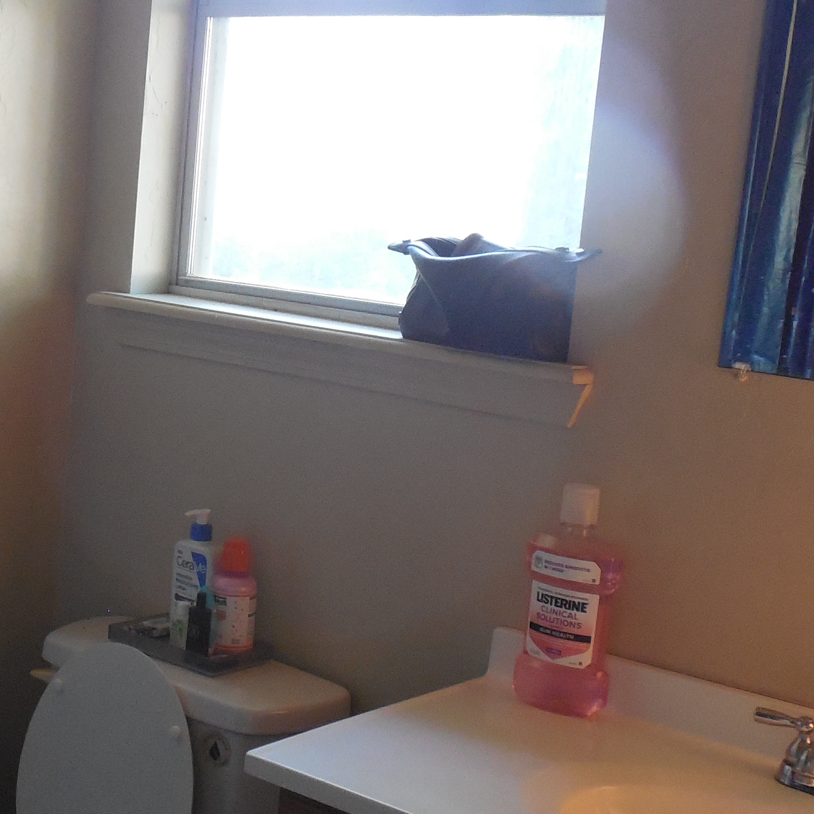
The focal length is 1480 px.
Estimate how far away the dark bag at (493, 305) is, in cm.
190.8
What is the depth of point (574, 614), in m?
1.75
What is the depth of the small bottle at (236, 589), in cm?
208.6
